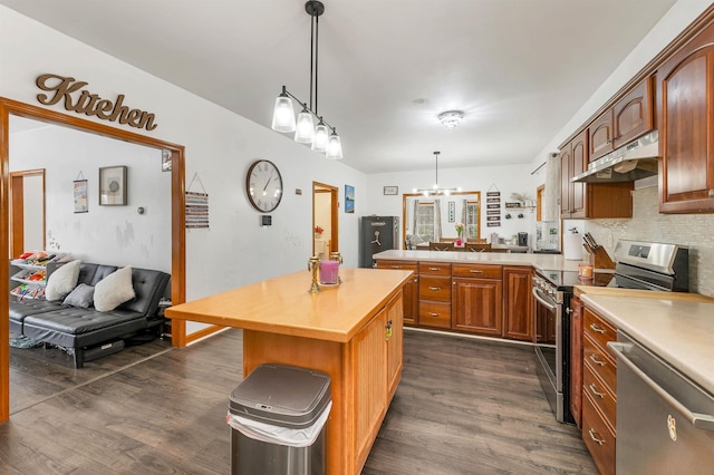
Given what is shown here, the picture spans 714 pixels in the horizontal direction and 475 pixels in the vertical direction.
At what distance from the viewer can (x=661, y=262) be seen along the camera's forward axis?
1.75 meters

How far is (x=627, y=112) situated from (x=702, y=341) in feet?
5.00

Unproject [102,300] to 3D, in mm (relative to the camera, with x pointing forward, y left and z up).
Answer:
(3168, 2634, -651)

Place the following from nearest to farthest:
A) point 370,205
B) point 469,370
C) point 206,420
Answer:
point 206,420, point 469,370, point 370,205

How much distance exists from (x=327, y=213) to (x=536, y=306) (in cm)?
586

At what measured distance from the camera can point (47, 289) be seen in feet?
11.7

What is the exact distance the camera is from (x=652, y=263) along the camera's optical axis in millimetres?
1823

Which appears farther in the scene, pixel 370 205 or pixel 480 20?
pixel 370 205

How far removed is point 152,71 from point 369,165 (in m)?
4.63

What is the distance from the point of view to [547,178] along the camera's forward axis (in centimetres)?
420

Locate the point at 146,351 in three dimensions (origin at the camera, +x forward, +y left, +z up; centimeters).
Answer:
(306, 210, -114)

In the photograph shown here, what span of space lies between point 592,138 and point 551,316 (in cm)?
144

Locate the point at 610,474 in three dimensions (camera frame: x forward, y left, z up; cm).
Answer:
(135, -112, -104)

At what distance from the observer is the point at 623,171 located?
193cm

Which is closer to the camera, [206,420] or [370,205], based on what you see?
[206,420]

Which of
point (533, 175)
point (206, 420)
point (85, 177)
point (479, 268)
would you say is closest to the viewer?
point (206, 420)

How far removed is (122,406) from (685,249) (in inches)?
143

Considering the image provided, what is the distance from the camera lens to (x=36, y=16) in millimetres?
1971

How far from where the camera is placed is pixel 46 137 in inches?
168

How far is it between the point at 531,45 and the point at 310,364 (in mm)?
2622

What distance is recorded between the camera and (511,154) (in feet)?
18.8

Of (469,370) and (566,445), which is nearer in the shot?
(566,445)

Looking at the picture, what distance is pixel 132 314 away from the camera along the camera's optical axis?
3141 mm
